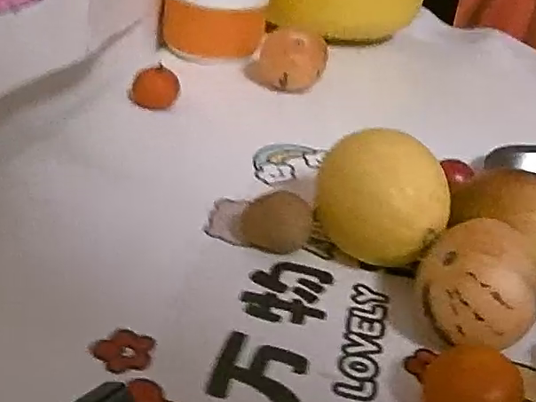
Would the small brown kiwi make it through a 10 mm-wide passage? (Y/N)
Answer:
N.
Compare the depth of the tiny tangerine at 471,384 and the small brown kiwi; which is closer to the camera?
Answer:
The tiny tangerine.
